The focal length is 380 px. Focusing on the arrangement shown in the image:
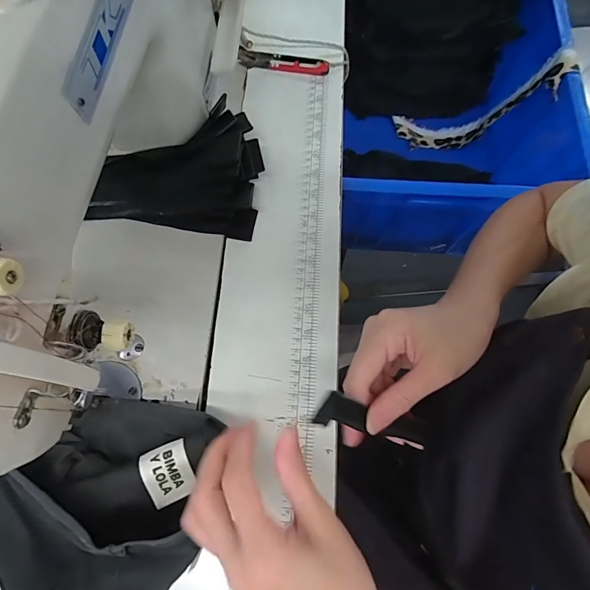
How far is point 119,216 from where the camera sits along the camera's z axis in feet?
1.244

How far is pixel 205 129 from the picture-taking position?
39.1cm

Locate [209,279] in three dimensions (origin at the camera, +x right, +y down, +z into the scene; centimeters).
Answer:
(-8.2, -1.5, 36.1)

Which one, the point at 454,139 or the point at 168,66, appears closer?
the point at 168,66

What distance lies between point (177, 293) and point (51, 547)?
21.3 centimetres

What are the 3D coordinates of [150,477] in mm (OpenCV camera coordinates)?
(-107, 135, 275)

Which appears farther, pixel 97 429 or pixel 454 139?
pixel 454 139

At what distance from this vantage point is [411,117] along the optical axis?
73.6 centimetres

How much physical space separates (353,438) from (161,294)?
222 millimetres

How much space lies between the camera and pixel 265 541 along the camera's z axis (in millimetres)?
188

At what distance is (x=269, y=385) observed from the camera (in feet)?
1.073

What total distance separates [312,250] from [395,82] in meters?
0.502

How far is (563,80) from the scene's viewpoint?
528 mm

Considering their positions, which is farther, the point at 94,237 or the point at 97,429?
the point at 94,237

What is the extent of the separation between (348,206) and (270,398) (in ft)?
0.918

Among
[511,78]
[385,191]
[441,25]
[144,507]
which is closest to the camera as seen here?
[144,507]

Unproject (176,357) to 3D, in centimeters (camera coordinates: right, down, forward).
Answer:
(-10.6, 5.6, 33.4)

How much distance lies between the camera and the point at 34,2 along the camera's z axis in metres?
0.174

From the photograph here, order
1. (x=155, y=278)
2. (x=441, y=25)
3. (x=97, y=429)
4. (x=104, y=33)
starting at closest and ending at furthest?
(x=104, y=33) < (x=97, y=429) < (x=155, y=278) < (x=441, y=25)

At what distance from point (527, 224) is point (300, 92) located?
28.4cm

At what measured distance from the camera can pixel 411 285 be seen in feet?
3.343

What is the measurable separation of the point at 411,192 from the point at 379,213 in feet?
0.189

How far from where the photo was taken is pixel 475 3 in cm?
56.8
